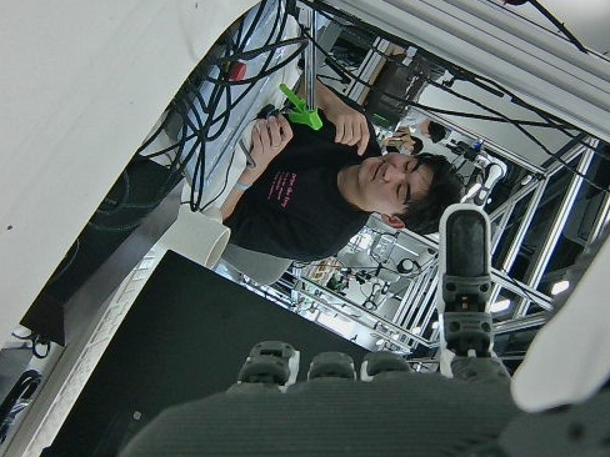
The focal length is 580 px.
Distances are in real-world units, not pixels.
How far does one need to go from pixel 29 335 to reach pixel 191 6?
0.42 meters

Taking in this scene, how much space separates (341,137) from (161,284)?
0.67 m

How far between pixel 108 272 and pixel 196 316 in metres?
0.11

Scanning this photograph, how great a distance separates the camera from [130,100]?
18.84 inches

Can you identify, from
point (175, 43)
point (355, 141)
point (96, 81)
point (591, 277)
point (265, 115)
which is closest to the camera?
point (591, 277)

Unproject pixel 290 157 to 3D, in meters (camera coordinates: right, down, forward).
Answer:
(-0.036, -0.178, 1.463)

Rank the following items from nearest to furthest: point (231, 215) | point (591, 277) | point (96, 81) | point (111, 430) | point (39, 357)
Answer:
point (591, 277) → point (96, 81) → point (111, 430) → point (39, 357) → point (231, 215)

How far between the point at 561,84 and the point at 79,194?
0.45 meters

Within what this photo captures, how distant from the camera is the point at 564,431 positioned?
2.86 inches

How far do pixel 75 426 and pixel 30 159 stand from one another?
37.4cm

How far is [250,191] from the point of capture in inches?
56.92

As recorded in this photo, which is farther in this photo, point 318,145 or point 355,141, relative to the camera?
point 318,145

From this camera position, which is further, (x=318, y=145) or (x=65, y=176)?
(x=318, y=145)

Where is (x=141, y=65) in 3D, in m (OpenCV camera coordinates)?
(-0.129, -0.129, 0.464)

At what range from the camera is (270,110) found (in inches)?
45.74

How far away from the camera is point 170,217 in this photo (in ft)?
2.46

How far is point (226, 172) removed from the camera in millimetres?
1130

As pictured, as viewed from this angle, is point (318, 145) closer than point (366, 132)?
No

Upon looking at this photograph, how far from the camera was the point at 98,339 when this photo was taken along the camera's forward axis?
0.82m

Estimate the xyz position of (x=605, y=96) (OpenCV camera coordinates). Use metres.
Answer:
(0.286, -0.126, 0.534)

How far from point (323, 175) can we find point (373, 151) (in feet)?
0.46

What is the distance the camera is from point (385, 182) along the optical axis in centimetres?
128.7

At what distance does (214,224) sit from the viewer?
94.8 cm
